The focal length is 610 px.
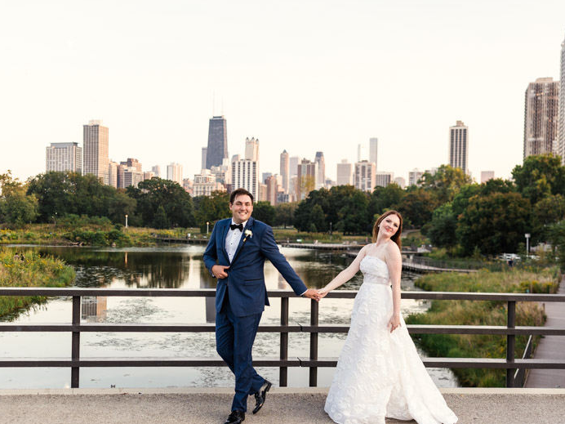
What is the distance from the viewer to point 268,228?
521 centimetres

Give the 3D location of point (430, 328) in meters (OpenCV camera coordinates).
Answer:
(1.41, 1.11, 5.87)

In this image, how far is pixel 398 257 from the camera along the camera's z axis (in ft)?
17.0

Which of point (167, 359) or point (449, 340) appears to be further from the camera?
point (449, 340)

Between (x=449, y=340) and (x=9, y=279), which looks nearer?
(x=449, y=340)

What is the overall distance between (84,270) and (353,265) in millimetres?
36618

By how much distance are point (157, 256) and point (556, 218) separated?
36.8 meters

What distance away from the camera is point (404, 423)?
491cm

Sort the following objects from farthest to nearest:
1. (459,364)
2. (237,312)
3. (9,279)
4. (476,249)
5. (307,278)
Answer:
1. (476,249)
2. (307,278)
3. (9,279)
4. (459,364)
5. (237,312)

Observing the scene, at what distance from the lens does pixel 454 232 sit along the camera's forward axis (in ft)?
222

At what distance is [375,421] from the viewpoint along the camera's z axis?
4.79 metres

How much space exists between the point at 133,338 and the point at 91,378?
5384mm

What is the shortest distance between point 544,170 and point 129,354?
227 feet

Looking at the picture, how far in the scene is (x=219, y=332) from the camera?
505cm

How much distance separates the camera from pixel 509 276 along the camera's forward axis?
35.3 metres

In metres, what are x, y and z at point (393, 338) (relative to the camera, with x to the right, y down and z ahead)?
(0.90, 1.04, 5.05)

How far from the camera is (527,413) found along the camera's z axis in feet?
17.2

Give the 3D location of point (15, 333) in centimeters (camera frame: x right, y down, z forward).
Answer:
(-812, 370, 1787)

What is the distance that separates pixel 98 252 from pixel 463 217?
37.3m

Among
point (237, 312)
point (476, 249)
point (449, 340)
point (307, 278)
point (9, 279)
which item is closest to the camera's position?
point (237, 312)

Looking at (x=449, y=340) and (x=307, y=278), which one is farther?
(x=307, y=278)

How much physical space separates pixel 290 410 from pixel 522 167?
7909cm

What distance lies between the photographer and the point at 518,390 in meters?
5.82
